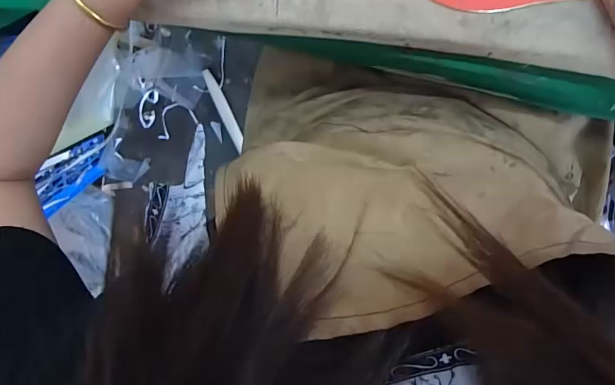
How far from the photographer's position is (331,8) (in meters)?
0.255

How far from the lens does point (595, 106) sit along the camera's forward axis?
0.277 metres

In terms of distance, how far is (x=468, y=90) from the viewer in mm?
340

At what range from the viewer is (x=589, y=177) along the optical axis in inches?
14.08

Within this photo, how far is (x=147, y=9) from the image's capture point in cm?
27.6

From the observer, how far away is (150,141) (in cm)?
111.5

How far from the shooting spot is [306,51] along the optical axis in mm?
381

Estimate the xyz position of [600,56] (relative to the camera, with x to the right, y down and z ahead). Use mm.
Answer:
(197, -88, 235)

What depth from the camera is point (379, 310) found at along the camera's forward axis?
0.151 meters

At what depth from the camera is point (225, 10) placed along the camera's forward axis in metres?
0.267

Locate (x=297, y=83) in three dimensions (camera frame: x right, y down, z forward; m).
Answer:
(-0.011, -0.102, 0.405)
